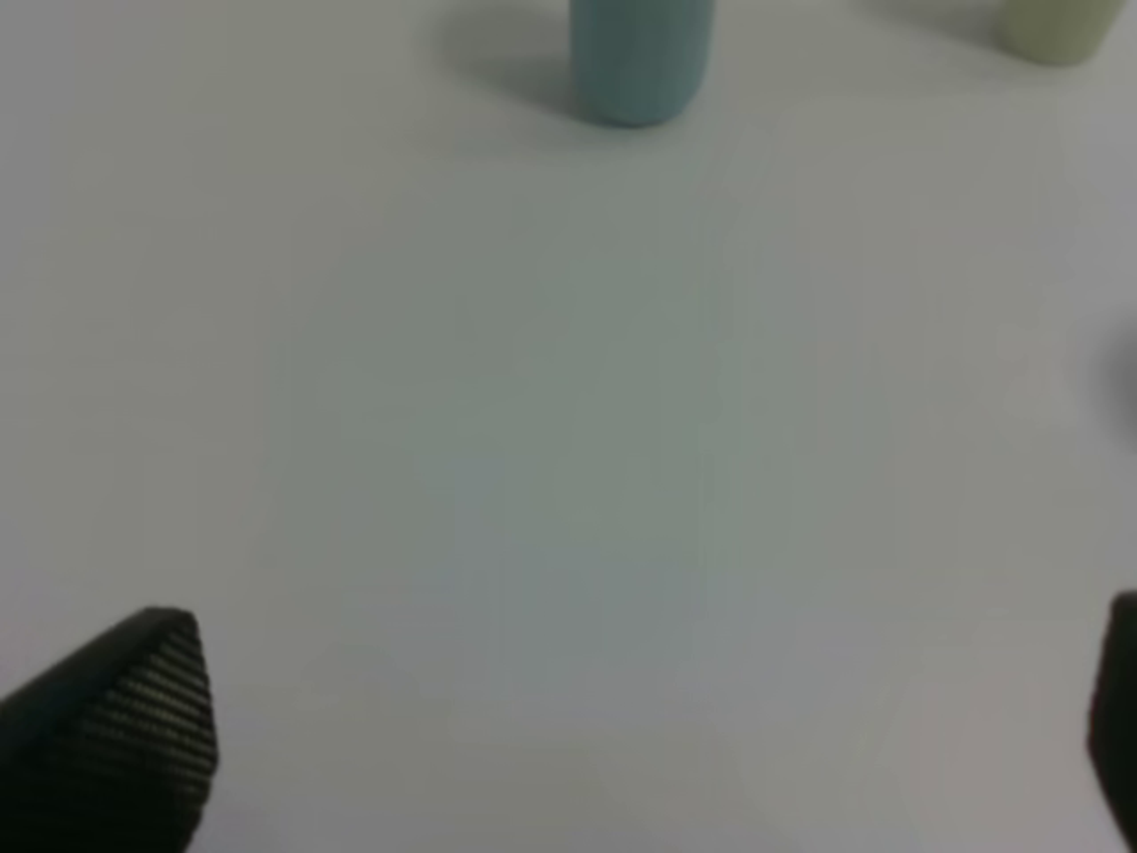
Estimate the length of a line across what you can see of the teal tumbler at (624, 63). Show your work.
True size ≈ 5.7 cm
Edges: (572, 63), (706, 63)
Size in the image = 706 − 572 = 134 px
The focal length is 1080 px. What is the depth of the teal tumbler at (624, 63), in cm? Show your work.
Depth = focal length × true size ÷ size in the image = 1080 × 5.7 ÷ 134 = 45.9 cm
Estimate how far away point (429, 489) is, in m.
0.36
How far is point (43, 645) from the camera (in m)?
0.33
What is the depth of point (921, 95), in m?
0.50
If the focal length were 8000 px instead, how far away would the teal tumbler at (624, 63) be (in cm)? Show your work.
Depth = focal length × true size ÷ size in the image = 8000 × 5.7 ÷ 134 = 340.3 cm
